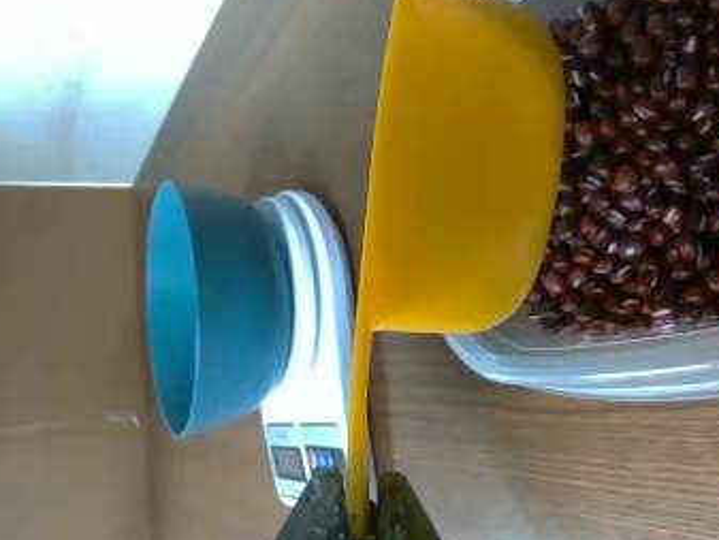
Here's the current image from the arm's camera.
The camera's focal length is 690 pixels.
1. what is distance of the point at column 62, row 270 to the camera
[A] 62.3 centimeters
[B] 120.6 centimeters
B
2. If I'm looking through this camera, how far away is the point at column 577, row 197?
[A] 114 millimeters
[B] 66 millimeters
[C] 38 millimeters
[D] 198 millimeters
D
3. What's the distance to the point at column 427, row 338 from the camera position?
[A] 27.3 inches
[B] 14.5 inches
B
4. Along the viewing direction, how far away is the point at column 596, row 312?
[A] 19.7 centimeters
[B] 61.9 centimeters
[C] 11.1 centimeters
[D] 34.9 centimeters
A
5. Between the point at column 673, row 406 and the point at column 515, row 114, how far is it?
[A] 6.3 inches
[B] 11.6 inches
A
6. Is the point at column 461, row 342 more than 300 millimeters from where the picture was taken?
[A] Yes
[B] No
B
